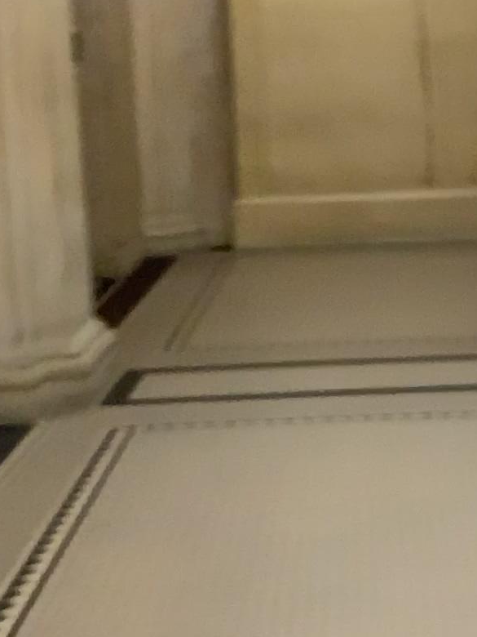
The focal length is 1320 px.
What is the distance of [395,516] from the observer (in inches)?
164

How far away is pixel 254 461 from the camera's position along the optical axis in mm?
4794

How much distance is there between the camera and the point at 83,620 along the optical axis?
3558 mm

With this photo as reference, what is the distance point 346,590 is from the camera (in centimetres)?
362
